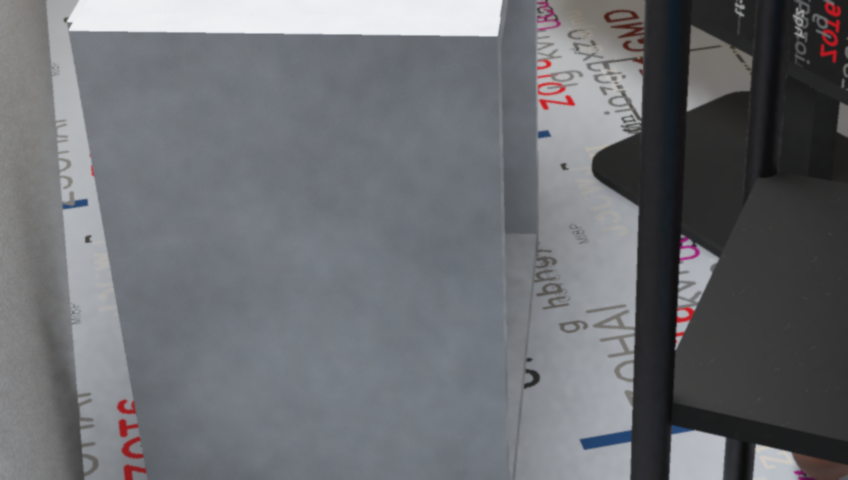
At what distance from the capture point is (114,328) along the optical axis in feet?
3.736

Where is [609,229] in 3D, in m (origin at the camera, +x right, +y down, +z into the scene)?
(0.127, -0.007, 1.208)

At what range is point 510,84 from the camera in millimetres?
1112

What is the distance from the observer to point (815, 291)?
0.754m

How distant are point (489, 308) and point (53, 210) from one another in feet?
1.276

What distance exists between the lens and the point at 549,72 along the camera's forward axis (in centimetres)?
139.2

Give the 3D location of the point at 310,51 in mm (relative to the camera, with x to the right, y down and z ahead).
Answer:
(-51, -85, 792)

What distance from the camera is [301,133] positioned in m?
0.817

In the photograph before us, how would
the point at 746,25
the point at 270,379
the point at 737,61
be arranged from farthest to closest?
the point at 737,61 → the point at 746,25 → the point at 270,379

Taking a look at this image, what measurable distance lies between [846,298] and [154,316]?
0.346 m

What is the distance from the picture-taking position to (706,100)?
134.6cm

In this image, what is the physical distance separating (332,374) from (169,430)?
0.100 meters

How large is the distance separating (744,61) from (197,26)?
696 mm

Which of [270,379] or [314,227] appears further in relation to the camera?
[270,379]

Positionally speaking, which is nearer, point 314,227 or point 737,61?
point 314,227

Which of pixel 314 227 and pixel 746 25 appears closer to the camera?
pixel 314 227

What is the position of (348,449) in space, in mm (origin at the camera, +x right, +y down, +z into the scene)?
(-40, 110, 926)

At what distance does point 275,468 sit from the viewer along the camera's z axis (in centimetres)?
93.9

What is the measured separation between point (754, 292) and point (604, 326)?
14.38 inches

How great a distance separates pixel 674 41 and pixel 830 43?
556 millimetres

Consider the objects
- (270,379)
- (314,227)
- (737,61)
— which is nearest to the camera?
(314,227)

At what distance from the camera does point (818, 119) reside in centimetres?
118.4

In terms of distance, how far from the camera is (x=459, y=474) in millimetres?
927
